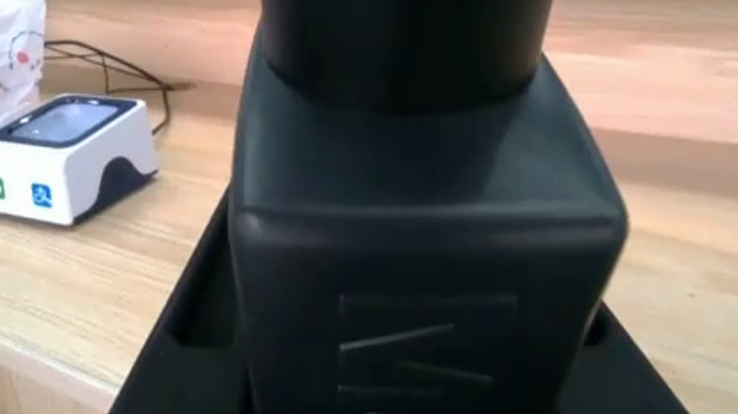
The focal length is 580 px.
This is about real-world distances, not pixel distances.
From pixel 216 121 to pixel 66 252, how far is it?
0.252 meters

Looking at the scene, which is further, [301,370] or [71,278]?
[71,278]

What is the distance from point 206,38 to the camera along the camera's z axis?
28.33 inches

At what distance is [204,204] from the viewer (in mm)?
448

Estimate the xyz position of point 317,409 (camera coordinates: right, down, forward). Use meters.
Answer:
(-0.006, 0.024, 0.069)

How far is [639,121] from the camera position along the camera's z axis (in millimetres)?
518

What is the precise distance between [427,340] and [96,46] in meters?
0.895

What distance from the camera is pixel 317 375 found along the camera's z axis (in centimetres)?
6.5

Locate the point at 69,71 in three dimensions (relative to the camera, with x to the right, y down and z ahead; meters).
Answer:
(-0.450, -0.204, 0.838)

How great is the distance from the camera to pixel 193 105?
65.0cm

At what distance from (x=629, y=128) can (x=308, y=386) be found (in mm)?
522

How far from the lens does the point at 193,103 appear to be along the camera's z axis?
0.657 metres

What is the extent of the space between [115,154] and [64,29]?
1.732 ft

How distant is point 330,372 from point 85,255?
36.6 cm

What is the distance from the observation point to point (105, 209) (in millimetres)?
437

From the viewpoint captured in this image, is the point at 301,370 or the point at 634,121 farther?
the point at 634,121

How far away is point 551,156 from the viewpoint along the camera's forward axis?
62mm

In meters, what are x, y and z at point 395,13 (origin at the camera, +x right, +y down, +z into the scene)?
(0.003, -0.020, 0.059)

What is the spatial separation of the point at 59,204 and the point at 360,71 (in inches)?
15.82

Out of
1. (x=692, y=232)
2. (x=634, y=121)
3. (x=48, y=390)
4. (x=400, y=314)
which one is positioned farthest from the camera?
(x=634, y=121)

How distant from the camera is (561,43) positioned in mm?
521

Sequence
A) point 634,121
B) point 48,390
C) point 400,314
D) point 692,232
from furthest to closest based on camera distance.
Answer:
point 634,121 > point 692,232 > point 48,390 > point 400,314
